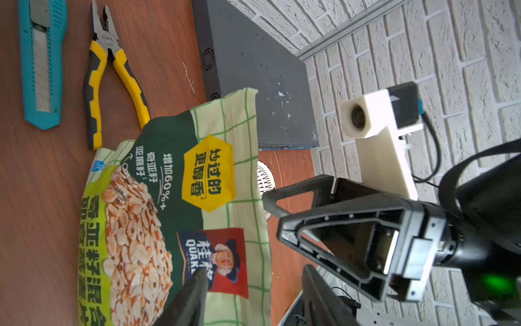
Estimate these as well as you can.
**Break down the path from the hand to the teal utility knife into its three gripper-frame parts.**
0.22 m to the left, then 0.13 m up, then 0.18 m forward

